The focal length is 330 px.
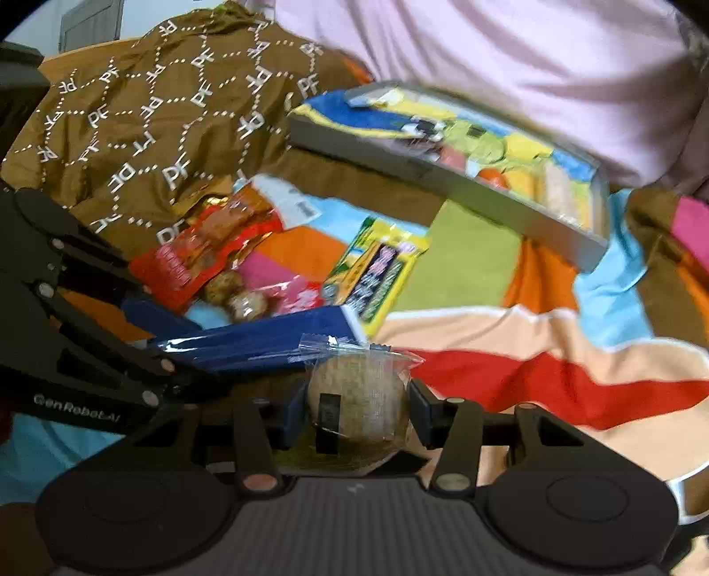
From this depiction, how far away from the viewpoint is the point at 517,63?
13.27 inches

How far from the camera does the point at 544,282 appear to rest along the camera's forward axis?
235mm

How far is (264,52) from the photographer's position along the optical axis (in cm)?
31.2

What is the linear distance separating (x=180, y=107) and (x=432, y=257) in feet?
1.123

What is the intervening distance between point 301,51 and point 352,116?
0.118 m

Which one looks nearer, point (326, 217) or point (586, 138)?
point (326, 217)

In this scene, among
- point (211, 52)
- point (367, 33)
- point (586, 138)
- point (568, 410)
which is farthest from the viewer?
point (367, 33)

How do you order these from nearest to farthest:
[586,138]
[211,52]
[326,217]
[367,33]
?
[326,217], [211,52], [586,138], [367,33]

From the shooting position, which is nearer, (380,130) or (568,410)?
(568,410)

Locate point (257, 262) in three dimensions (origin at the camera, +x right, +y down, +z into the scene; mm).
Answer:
(-79, -36, 249)

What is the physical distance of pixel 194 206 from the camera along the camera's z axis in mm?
266

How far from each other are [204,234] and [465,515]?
0.251 m

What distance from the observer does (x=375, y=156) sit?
0.289 metres

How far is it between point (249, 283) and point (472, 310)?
16.7 cm

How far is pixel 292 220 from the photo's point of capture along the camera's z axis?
0.862 ft

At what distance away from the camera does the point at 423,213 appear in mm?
273

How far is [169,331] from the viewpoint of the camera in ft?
0.552

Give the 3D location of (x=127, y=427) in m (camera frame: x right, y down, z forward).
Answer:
(-0.075, 0.039, 0.082)

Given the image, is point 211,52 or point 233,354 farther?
point 211,52

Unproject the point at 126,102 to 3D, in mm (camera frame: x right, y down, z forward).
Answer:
(-295, -263, 279)

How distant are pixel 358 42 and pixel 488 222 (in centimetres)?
40.1

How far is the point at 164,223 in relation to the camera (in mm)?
255

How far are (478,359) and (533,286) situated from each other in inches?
3.14
